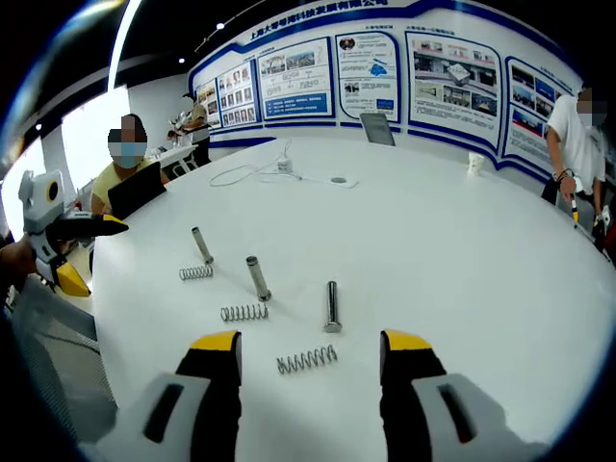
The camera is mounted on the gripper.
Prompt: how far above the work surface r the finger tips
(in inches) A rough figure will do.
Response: ~2 inches

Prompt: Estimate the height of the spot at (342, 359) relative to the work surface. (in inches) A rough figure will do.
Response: ~0 inches

